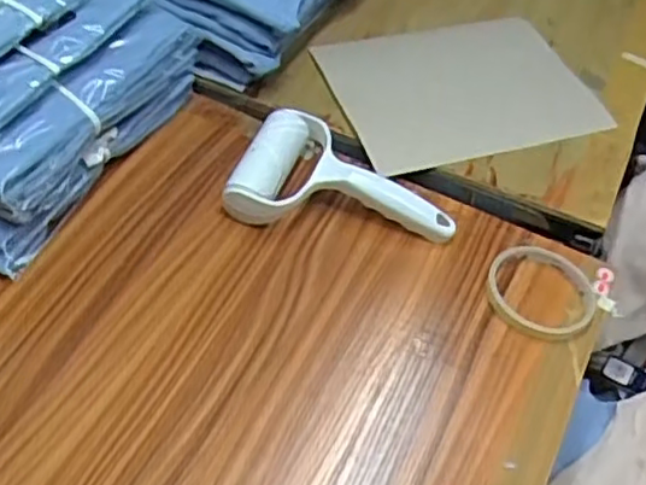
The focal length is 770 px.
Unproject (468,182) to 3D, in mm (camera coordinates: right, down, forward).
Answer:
(131, -54, 696)

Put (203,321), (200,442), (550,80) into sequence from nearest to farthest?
(200,442), (203,321), (550,80)

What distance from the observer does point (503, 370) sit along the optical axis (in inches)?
23.29

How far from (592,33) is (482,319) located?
434 mm

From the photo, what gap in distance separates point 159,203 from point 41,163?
115 mm

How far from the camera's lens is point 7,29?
0.59 metres

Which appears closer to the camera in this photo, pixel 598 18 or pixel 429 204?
pixel 429 204

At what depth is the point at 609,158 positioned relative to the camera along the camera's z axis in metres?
0.72

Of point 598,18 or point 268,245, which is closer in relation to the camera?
point 268,245

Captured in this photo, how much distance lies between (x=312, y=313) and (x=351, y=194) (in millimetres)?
110

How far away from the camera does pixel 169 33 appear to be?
70.3 cm

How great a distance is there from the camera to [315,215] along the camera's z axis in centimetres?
67.1

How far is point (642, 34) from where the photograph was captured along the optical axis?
877mm

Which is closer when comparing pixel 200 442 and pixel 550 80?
pixel 200 442

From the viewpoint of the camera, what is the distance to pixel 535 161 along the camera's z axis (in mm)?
734

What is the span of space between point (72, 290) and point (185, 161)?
0.549 feet

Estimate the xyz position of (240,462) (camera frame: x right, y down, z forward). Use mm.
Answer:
(-57, 151, 529)

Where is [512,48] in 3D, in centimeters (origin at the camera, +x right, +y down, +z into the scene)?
(20.6, -21.0, 83.3)

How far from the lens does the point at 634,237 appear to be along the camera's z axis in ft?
2.82

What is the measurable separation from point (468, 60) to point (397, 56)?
0.08 metres

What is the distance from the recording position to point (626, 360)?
1010 mm

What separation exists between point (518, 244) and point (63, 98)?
15.70 inches

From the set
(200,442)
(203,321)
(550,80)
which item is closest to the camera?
(200,442)
